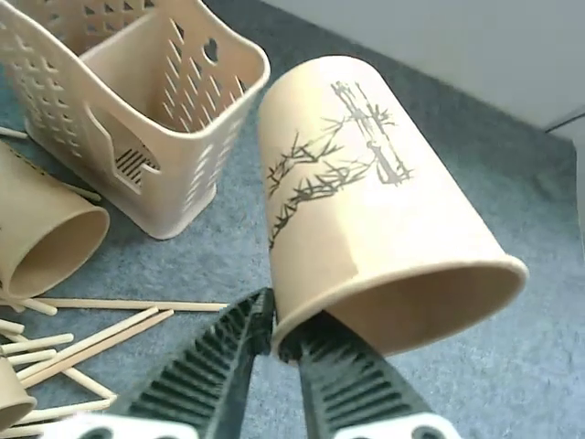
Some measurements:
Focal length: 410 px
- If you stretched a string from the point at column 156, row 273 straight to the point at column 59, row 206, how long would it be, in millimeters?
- 93 mm
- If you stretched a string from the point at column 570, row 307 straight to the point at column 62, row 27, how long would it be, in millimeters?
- 558 mm
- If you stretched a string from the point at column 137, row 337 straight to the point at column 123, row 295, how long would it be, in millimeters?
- 32 mm
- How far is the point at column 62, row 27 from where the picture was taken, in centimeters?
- 27.7 cm
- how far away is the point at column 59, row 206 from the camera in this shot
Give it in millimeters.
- 245 mm
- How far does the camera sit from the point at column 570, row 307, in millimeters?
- 473 mm
